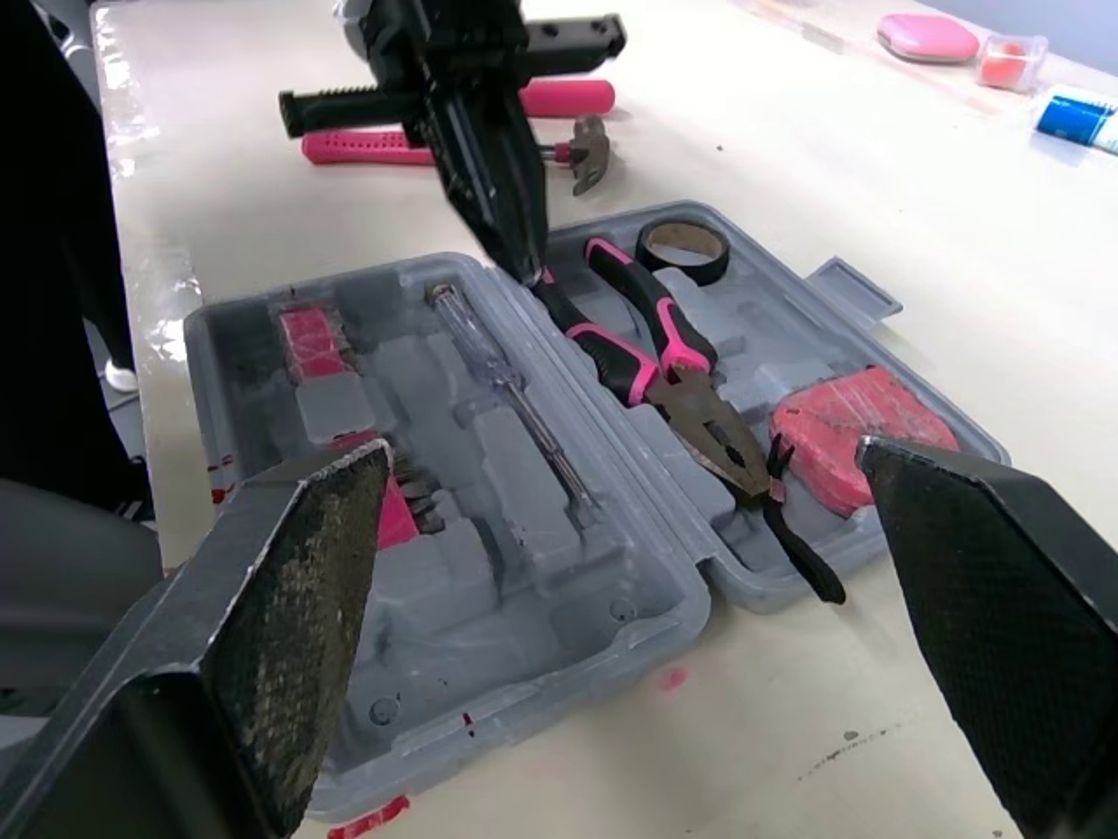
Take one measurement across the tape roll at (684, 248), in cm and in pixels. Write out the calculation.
True span ≈ 4.2 cm
Edge pixels: (640, 235), (727, 262)
Apparent span = √((727 − 640)² + (262 − 235)²) = 91 px
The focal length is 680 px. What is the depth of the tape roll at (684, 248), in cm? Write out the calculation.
Distance from the camera = focal length × true span ÷ apparent span = 680 × 4.2 ÷ 91 = 31.4 cm
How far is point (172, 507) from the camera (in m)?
0.223
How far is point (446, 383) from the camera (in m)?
0.259
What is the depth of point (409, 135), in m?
0.258
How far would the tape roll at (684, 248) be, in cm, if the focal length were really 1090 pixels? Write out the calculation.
Distance from the camera = focal length × true span ÷ apparent span = 1090 × 4.2 ÷ 91 = 50.3 cm
